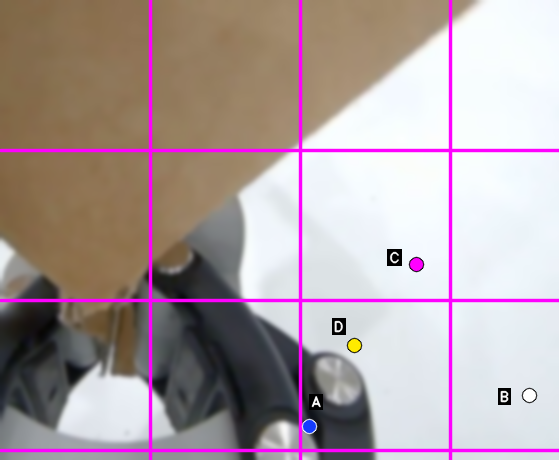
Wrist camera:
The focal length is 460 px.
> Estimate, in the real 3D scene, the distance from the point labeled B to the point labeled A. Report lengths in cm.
17.7
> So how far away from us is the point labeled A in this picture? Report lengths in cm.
7.9
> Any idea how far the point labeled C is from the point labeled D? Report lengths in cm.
4.7
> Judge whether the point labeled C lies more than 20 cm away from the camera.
Yes.
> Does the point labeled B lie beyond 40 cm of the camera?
No.
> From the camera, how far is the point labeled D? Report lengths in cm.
22.5
